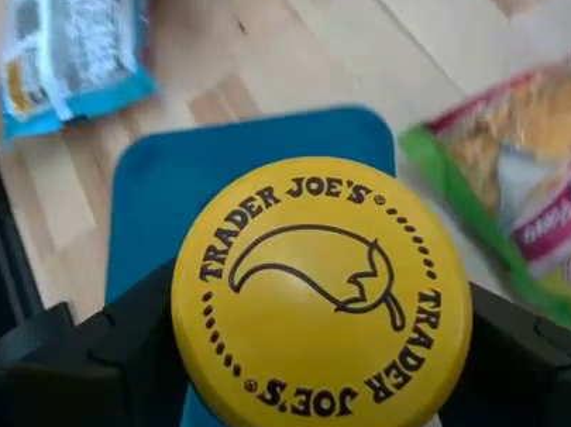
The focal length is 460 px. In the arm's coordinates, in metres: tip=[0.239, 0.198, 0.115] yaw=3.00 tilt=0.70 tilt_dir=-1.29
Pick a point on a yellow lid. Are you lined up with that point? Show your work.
Yellow lid: pixel (323, 306)
Going straight down, the gripper lands at: (306, 275)
Error right in the image ≈ 0.011 m
Error up in the image ≈ -0.008 m
Image right, in the arm's axes = (cos(yaw), sin(yaw)) = (cos(3.00), sin(3.00)) = (-0.990, 0.141)
Image up, in the arm's axes = (-sin(yaw), cos(yaw)) = (-0.141, -0.990)
Move = error right × image right + error up × image up = 0.011 × (-0.990, 0.141) + (-0.008) × (-0.141, -0.990) = (-0.010, 0.009) m
Target = tip + move = (0.239, 0.198) + (-0.010, 0.009) = (0.229, 0.207) m
Length of the move = √((-0.010)² + 0.009²) = 0.013 m
Lined up (within 0.02 m)? 0.013 < 0.02, so yes
